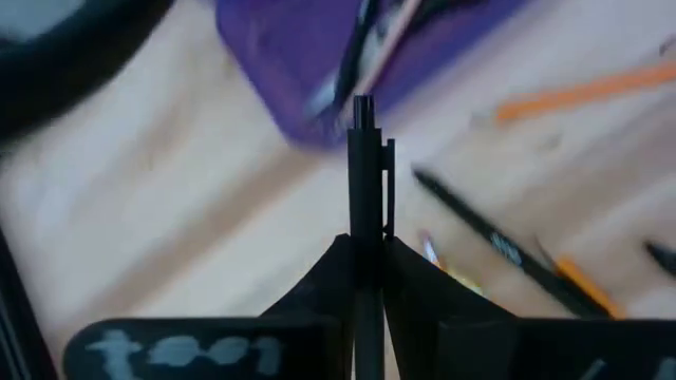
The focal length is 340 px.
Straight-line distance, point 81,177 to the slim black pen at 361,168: 14.2 in.
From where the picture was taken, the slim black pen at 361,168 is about 3.8 in away.
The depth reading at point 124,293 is 12.2 in.
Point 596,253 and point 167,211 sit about 12.5 in from each other.
